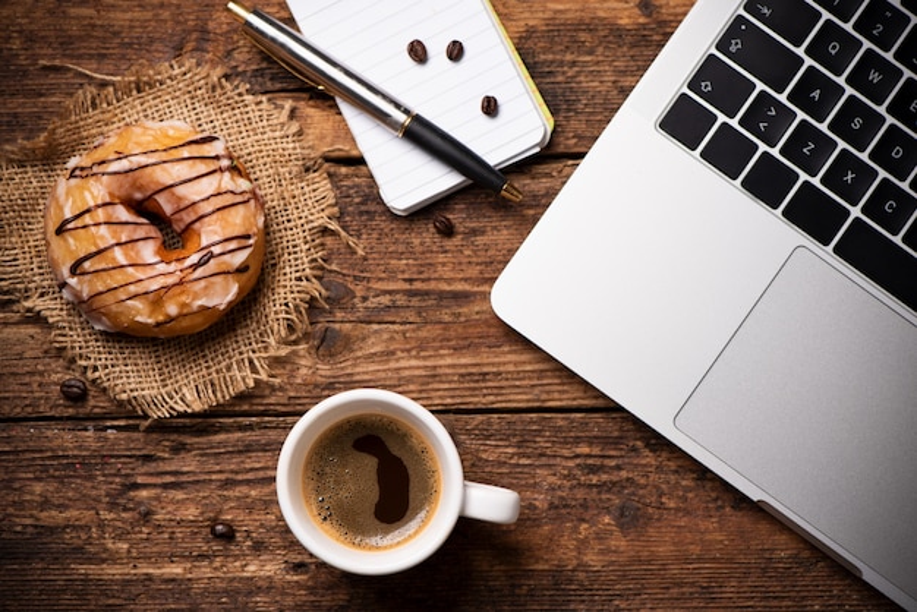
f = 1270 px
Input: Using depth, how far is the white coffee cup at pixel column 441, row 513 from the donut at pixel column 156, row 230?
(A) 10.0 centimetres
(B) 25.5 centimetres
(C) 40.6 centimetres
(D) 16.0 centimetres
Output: D
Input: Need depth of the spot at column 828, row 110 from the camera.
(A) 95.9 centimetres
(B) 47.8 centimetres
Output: B
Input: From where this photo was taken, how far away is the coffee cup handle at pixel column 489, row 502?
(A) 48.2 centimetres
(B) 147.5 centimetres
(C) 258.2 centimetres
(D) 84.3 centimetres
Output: A
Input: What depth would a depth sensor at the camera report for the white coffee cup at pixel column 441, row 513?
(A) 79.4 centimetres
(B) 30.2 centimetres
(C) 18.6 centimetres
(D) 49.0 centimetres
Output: D
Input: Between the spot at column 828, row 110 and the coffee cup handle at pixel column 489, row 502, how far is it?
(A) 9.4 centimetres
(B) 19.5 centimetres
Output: B
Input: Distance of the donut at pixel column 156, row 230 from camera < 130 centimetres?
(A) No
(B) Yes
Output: B
